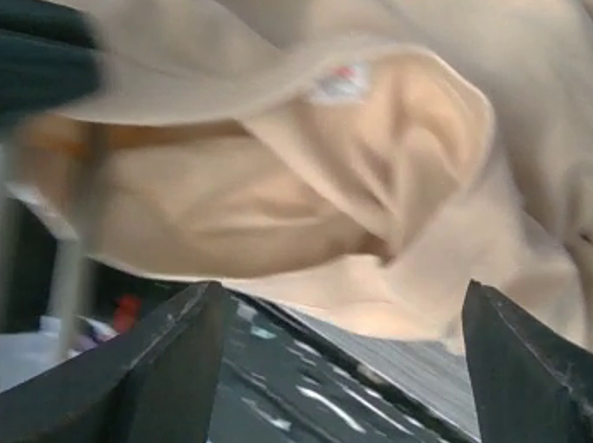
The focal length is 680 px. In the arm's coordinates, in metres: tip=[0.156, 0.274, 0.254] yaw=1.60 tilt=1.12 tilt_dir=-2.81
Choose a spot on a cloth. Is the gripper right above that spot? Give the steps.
Cloth: pixel (389, 90)
Going straight down, the gripper lands at: (589, 314)
Error right in the image ≈ -0.046 m
Error up in the image ≈ 0.091 m
Image right, in the arm's axes = (cos(yaw), sin(yaw)) = (cos(1.60), sin(1.60)) = (-0.029, 1.000)
Image up, in the arm's axes = (-sin(yaw), cos(yaw)) = (-1.000, -0.029)
Move = error right × image right + error up × image up = -0.046 × (-0.029, 1.000) + 0.091 × (-1.000, -0.029) = (-0.090, -0.049) m
New position = tip + move = (0.156, 0.274) + (-0.090, -0.049) = (0.066, 0.225) m
Length of the move = √((-0.090)² + (-0.049)²) = 0.102 m
Lined up (within 0.02 m)? 0.102 ≥ 0.02, so no
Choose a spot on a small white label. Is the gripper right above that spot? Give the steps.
Small white label: pixel (348, 86)
Going straight down, the gripper lands at: (589, 314)
Error right in the image ≈ -0.062 m
Error up in the image ≈ 0.094 m
Image right, in the arm's axes = (cos(yaw), sin(yaw)) = (cos(1.60), sin(1.60)) = (-0.029, 1.000)
Image up, in the arm's axes = (-sin(yaw), cos(yaw)) = (-1.000, -0.029)
Move = error right × image right + error up × image up = -0.062 × (-0.029, 1.000) + 0.094 × (-1.000, -0.029) = (-0.092, -0.065) m
New position = tip + move = (0.156, 0.274) + (-0.092, -0.065) = (0.064, 0.209) m
Length of the move = √((-0.092)² + (-0.065)²) = 0.113 m
Lined up (within 0.02 m)? 0.113 ≥ 0.02, so no
